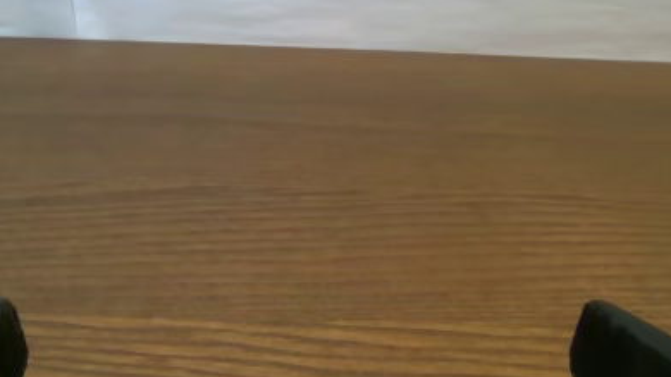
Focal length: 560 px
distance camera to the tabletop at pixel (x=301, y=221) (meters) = 0.38
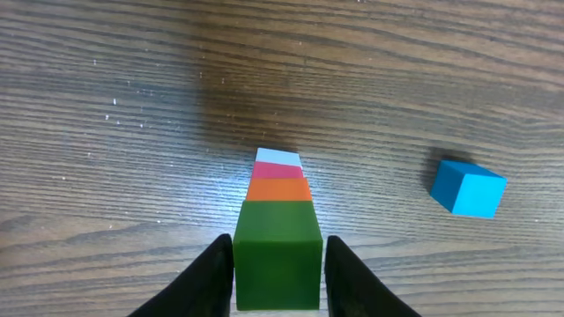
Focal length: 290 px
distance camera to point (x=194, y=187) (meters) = 0.19
